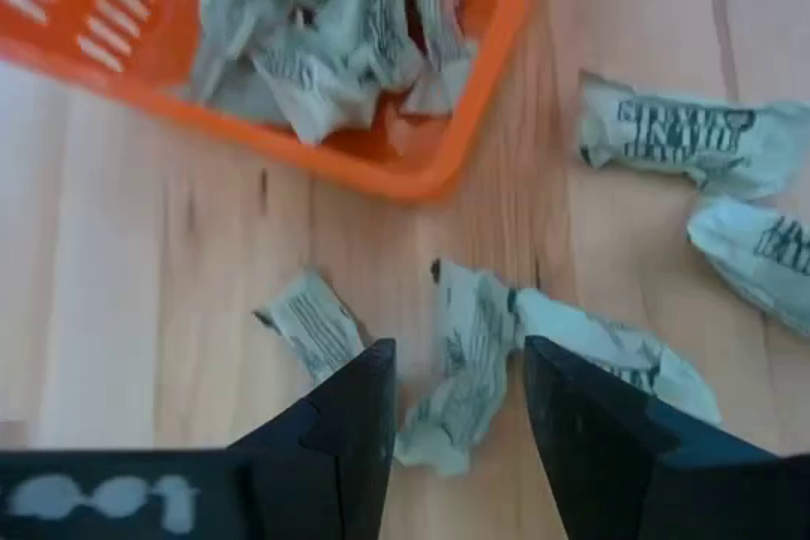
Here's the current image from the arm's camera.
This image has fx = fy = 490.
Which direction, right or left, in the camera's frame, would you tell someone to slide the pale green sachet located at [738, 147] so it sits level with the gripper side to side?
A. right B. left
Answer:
B. left
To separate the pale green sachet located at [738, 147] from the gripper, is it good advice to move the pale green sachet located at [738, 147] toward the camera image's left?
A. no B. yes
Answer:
A. no
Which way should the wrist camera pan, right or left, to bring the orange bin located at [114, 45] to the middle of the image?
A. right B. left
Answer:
B. left
